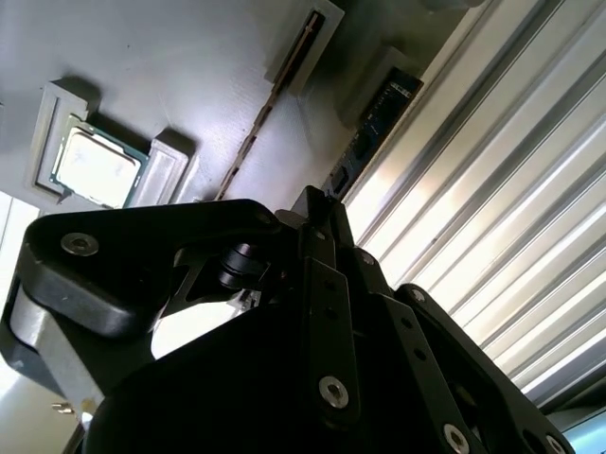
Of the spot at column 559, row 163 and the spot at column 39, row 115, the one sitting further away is the spot at column 559, row 163.
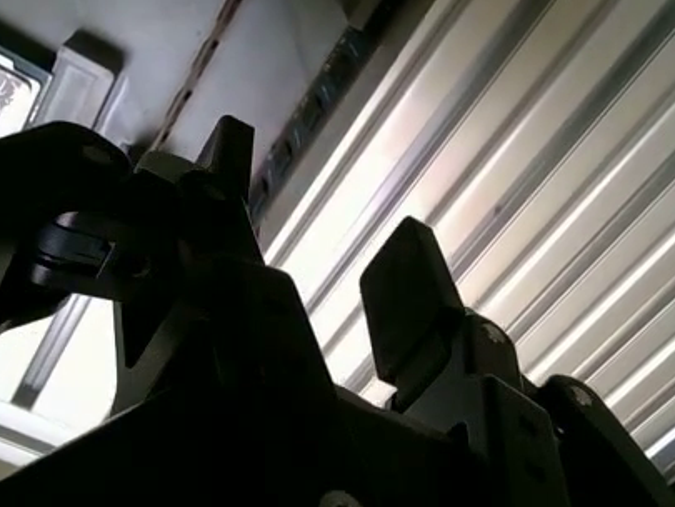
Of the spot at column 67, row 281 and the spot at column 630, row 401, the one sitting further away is the spot at column 630, row 401.
